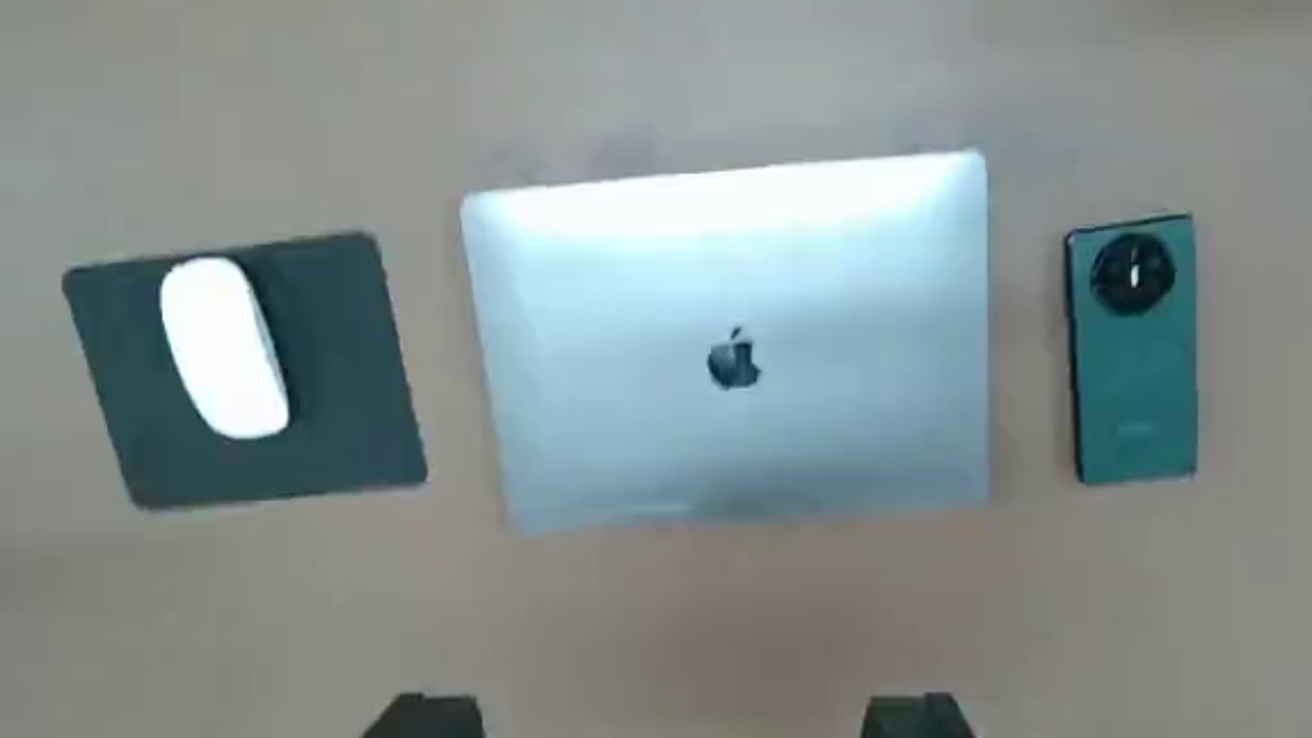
Which is shorter in length in real life, the silver laptop or the mouse?
Answer: The mouse.
In the wrist camera image, does the mouse need to be moved right or left to be at the silver laptop?
Answer: Right.
